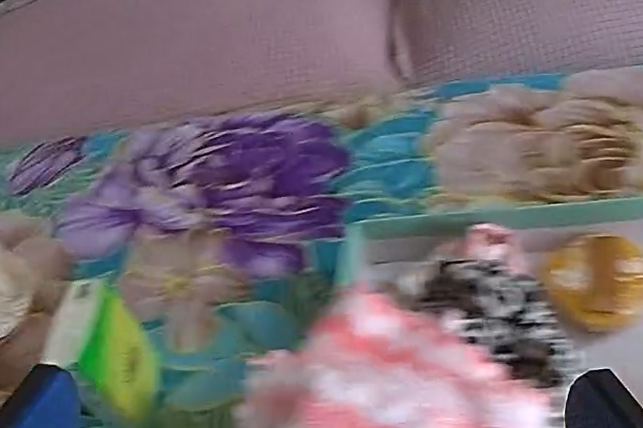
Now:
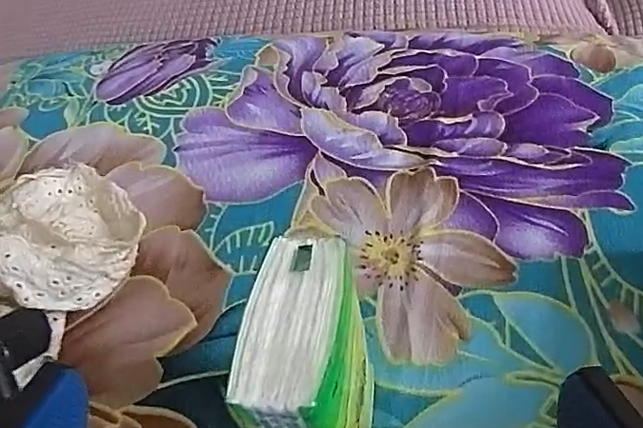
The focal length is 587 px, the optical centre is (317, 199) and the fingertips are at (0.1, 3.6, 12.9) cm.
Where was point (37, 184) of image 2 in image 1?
out of view
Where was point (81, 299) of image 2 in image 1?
out of view
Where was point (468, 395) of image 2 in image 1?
[211, 369]
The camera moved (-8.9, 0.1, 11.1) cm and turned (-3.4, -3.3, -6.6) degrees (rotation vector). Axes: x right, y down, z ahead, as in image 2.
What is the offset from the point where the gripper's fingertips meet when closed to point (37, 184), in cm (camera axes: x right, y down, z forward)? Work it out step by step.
Same point in image 1: out of view, so can't triangulate
Estimated depth ≈ 21.9 cm
Right of the camera ≈ -11.4 cm
Down from the camera ≈ -0.6 cm
From the fingertips = (right, down, depth) - fingertips = (-11.4, -0.6, 21.9) - (0.1, 3.6, 12.9) = (-11.5, -4.2, 9.0) cm
Is that point where the fingertips would close? no
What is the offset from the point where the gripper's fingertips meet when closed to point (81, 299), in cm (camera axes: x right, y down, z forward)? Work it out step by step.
Same point in image 1: out of view, so can't triangulate
Estimated depth ≈ 19.9 cm
Right of the camera ≈ -8.6 cm
Down from the camera ≈ 3.6 cm
From the fingertips = (right, down, depth) - fingertips = (-8.6, 3.6, 19.9) - (0.1, 3.6, 12.9) = (-8.7, 0.0, 7.0) cm
Is that point where the fingertips would close? no
